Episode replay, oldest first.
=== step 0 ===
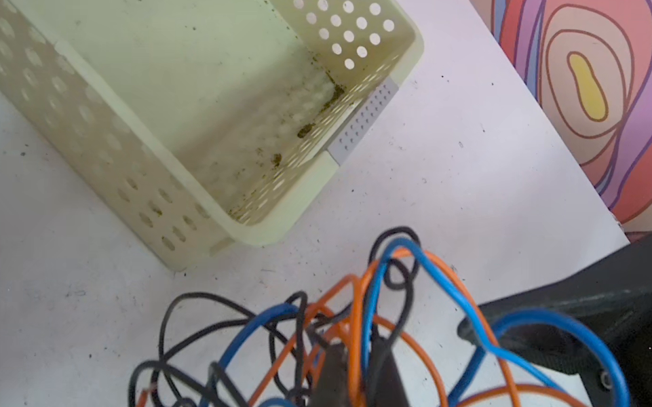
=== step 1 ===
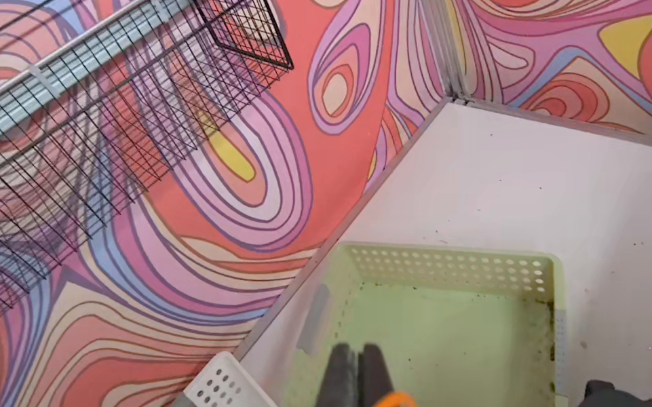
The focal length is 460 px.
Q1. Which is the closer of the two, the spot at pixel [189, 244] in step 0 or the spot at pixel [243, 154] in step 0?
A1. The spot at pixel [189, 244] in step 0, I think.

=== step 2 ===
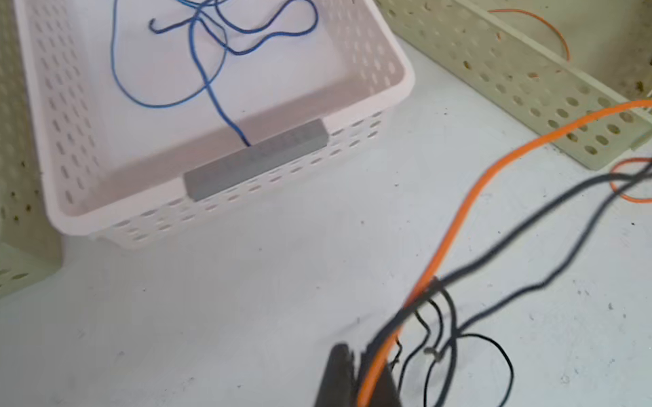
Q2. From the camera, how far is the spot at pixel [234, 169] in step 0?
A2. That's 11.1 inches.

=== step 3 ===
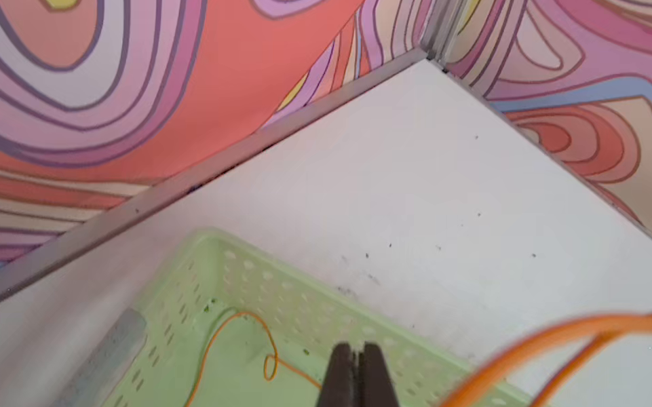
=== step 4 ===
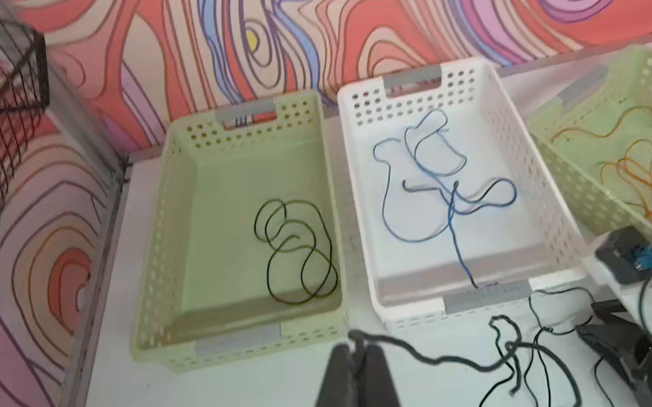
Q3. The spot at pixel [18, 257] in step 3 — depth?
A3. It's roughly 15.7 inches from the lens.

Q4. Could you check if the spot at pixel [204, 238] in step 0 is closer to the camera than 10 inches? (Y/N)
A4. Y

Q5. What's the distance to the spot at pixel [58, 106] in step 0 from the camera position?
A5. Around 7.9 inches.

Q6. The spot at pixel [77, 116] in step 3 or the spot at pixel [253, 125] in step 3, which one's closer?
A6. That would be the spot at pixel [77, 116] in step 3.

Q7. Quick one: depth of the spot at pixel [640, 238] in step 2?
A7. It's about 12.5 inches away.

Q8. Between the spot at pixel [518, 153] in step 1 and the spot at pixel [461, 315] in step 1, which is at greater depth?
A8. Looks like the spot at pixel [518, 153] in step 1.

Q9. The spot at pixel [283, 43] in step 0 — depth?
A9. I'd say 13.6 inches.

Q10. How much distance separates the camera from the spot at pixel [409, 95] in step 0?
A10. The depth is 16.4 inches.

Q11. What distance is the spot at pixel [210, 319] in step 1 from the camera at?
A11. Around 28.3 inches.

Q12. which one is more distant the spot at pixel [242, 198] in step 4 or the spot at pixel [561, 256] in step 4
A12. The spot at pixel [242, 198] in step 4.

